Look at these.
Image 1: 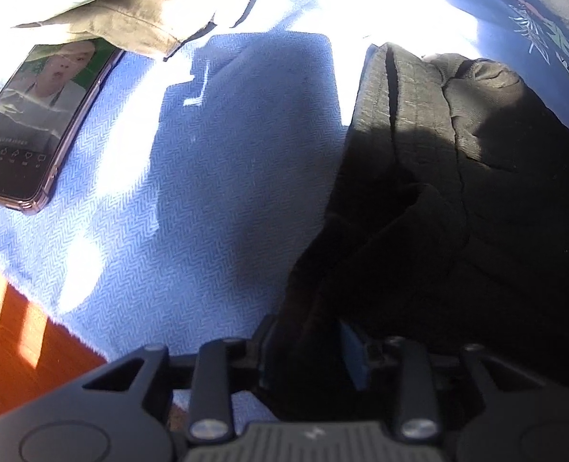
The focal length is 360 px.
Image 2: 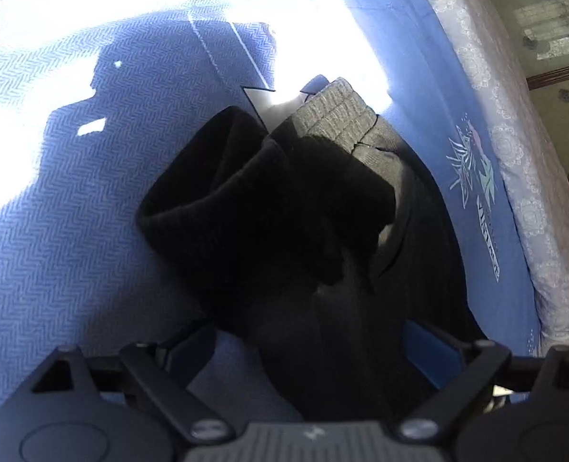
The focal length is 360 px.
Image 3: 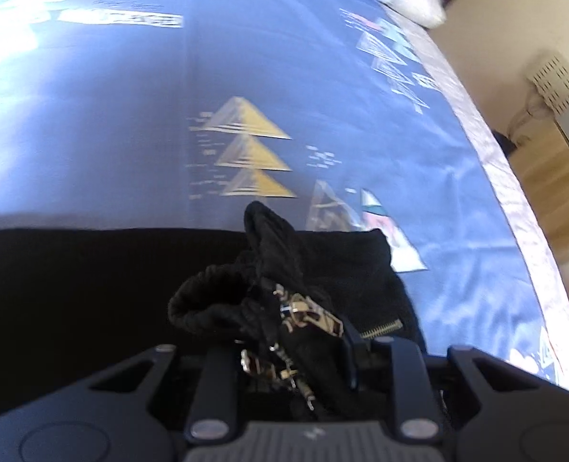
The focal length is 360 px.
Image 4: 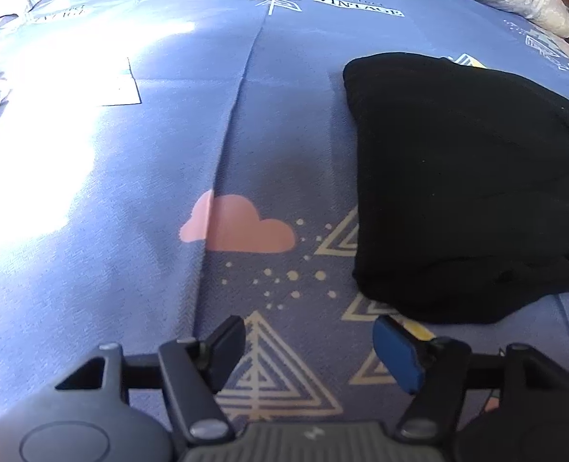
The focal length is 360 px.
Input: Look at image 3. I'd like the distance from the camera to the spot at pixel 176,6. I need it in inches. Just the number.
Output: 17.1
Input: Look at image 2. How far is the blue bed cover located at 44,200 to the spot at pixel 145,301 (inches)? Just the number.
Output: 2.3
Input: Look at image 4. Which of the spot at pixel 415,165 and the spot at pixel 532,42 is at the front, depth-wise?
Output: spot at pixel 415,165
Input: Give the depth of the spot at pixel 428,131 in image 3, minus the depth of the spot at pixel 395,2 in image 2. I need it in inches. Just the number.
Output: 3.2
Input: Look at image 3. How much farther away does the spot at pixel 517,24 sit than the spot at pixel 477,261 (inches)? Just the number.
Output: 35.0
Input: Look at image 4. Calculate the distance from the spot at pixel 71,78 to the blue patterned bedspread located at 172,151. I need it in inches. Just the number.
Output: 8.8
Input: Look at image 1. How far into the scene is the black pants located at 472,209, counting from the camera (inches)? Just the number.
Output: 7.8
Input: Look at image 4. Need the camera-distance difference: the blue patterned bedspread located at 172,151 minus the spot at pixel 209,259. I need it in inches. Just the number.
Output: 2.2
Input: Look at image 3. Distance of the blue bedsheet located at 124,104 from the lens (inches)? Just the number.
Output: 12.7
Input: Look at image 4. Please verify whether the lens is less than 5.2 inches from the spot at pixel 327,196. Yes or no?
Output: No
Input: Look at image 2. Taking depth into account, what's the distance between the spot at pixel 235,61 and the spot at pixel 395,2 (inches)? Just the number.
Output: 15.3
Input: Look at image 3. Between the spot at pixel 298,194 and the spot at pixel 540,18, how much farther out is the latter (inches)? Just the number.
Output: 32.2
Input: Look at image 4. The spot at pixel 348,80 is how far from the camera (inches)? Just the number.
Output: 11.5
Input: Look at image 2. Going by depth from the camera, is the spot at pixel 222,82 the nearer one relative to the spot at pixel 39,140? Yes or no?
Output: No
